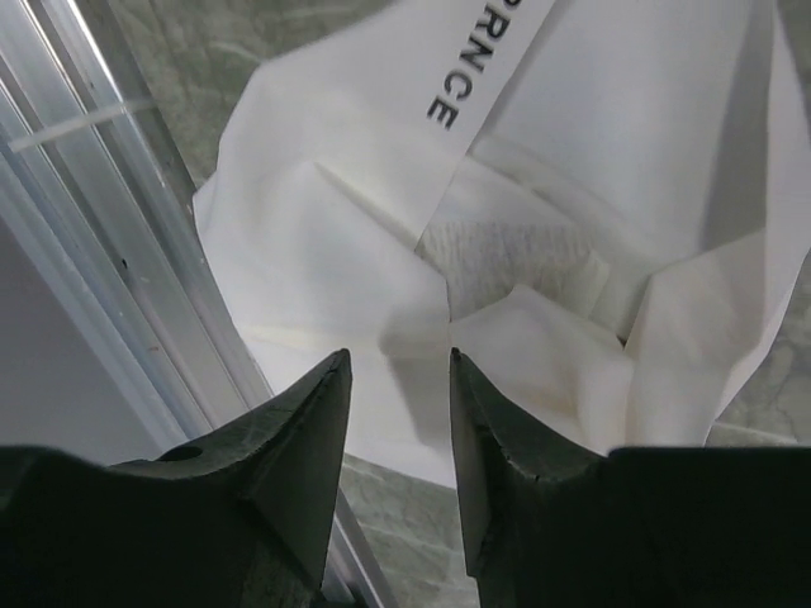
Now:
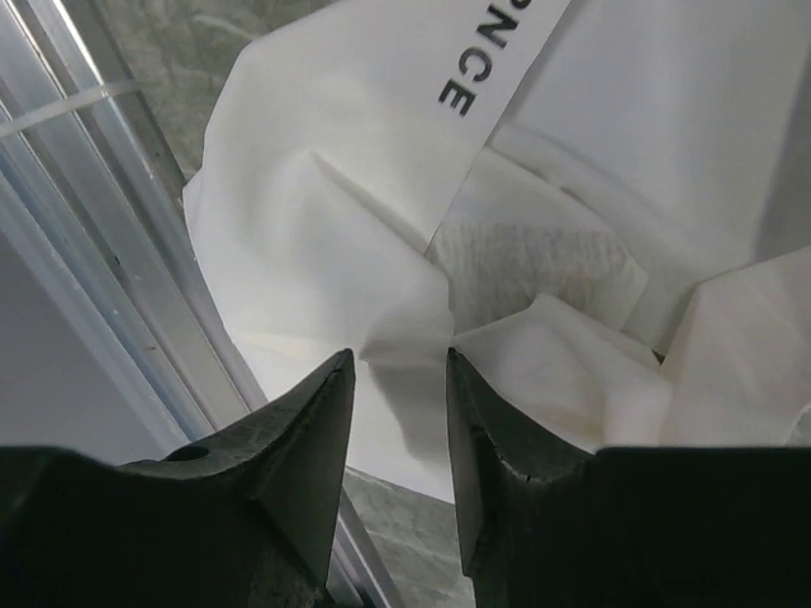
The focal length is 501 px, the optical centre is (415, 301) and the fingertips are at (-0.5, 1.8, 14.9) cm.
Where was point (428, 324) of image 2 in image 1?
[422, 316]
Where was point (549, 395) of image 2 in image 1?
[528, 376]
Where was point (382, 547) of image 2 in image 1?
[372, 540]
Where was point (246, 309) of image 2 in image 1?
[253, 304]
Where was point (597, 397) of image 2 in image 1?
[570, 376]
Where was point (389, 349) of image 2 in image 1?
[386, 339]
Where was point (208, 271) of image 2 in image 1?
[216, 270]
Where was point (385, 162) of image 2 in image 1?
[380, 170]
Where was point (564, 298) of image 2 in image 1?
[538, 288]
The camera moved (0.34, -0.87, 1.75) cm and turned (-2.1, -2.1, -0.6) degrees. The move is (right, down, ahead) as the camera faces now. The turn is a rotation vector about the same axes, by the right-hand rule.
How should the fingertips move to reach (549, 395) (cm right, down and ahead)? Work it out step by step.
In image 1: (528, 376)
Lens distortion: small
Without the rotation = (528, 376) rotated by (2.1, 2.1, 0.6) degrees = (546, 359)
Parallax in y = 359 - 395 = -36 px
Pixels from centre = 359 - 301 = 58 px
Depth = (focal length * move down - pixels from centre * move ahead) / parallax = (501 * (-0.87) - 58 * 1.75) / (-36) = (-435.87 - 101.5) / (-36) = -537.37 / (-36) = 14.9 cm
Right of the camera = (x - centre x) * depth / focal length = (549 - 415) * 14.9 / 501 = 4.0 cm
Down from the camera = (y - centre y) * depth / focal length = (395 - 301) * 14.9 / 501 = 2.8 cm
From the fingertips = (right, down, depth) - fingertips = (4.0, 2.8, 14.9) - (-0.5, 1.8, 14.9) = (4.5, 1.0, 0.0) cm
Between the fingers? maybe
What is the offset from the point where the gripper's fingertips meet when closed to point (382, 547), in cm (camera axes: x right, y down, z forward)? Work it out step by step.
In image 1: (372, 540)
Lens distortion: small
Without the rotation = (372, 540) rotated by (2.1, 2.1, 0.6) degrees = (389, 517)
Parallax in y = 517 - 547 = -30 px
Pixels from centre = 517 - 301 = 216 px
Depth = (focal length * move down - pixels from centre * move ahead) / parallax = (501 * (-0.87) - 216 * 1.75) / (-30) = (-435.87 - 378) / (-30) = -813.87 / (-30) = 27.1 cm
Right of the camera: about -1.8 cm
Down from the camera: about 13.5 cm
From the fingertips = (right, down, depth) - fingertips = (-1.8, 13.5, 27.1) - (-0.5, 1.8, 14.9) = (-1.3, 11.7, 12.2) cm
Between the fingers? no
